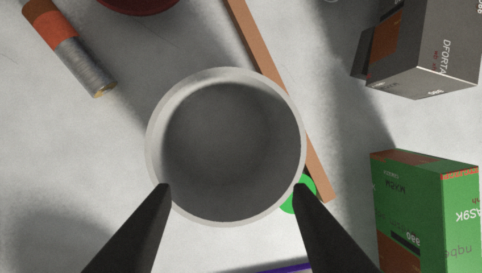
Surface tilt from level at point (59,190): 0°
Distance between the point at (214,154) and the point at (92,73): 105 millimeters
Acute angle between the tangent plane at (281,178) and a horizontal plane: 89°
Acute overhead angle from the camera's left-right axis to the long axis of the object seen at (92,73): 53°
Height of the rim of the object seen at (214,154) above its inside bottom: 67 millimeters
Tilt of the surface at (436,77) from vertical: 10°
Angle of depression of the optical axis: 80°
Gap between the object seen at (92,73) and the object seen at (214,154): 42 millimeters
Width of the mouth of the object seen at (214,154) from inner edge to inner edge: 86 millimeters
